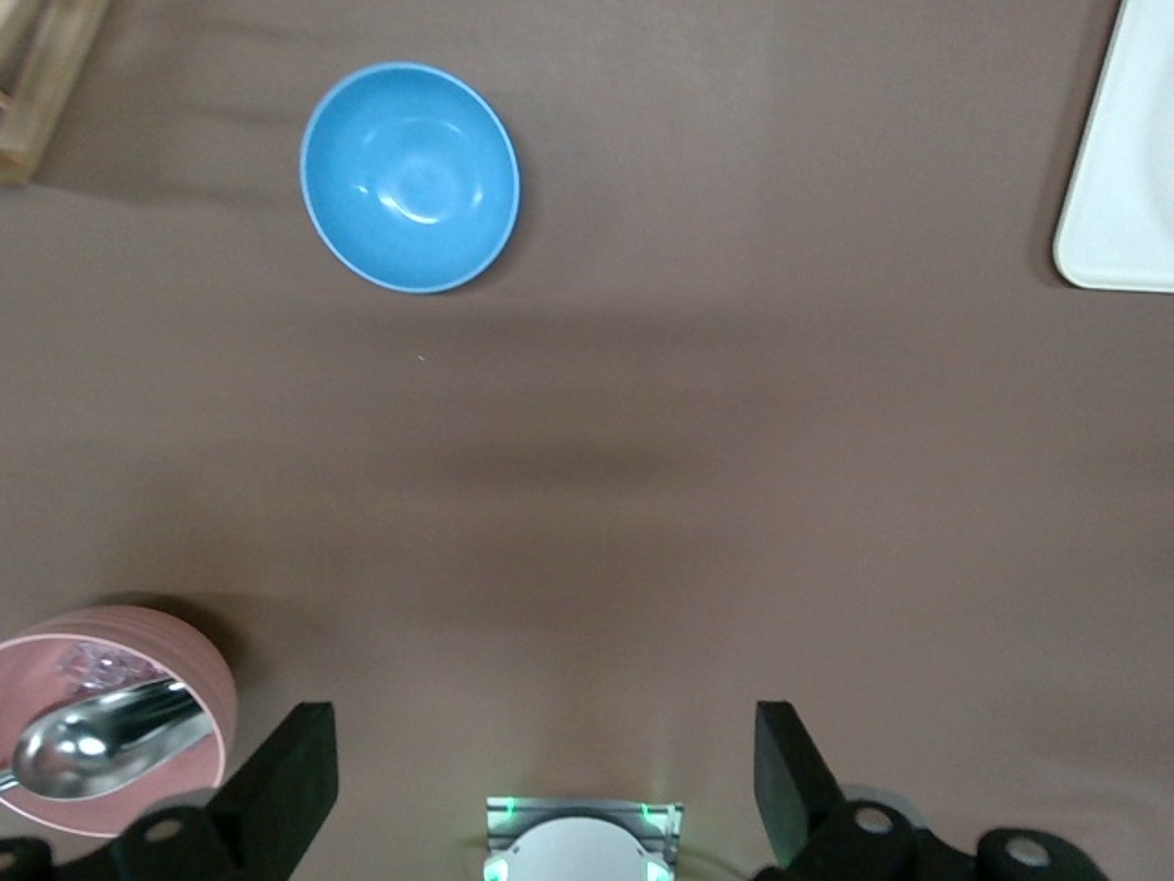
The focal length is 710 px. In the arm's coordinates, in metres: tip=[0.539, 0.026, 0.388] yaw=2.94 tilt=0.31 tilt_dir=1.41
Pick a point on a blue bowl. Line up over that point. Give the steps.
Blue bowl: pixel (409, 164)
Spot straight below the gripper: (568, 323)
Gap right in the picture ~ -0.104 m
Gap up in the picture ~ 0.113 m
Picture right, in the arm's axes = (cos(yaw), sin(yaw)) = (cos(2.94), sin(2.94)) = (-0.980, 0.200)
Picture up, in the arm's axes = (-sin(yaw), cos(yaw)) = (-0.200, -0.980)
Move = gap right * picture right + gap up * picture up = -0.104 * (-0.980, 0.200) + 0.113 * (-0.200, -0.980) = (0.079, -0.132) m
Target = tip + move = (0.539, 0.026) + (0.079, -0.132) = (0.618, -0.106) m
Length of the move = sqrt(0.079**2 + (-0.132)**2) = 0.154 m
Lined up to begin with (within 0.02 m)? 0.154 >= 0.02, so no
